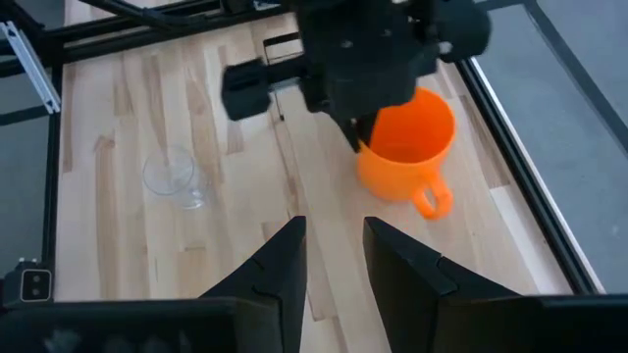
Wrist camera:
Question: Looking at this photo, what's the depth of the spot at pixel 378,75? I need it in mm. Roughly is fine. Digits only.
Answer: 187

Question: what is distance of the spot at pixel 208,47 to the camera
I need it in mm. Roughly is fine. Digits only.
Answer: 623

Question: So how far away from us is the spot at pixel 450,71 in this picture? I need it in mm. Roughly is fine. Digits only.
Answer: 582

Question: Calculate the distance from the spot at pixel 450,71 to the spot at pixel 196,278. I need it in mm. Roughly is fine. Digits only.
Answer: 555

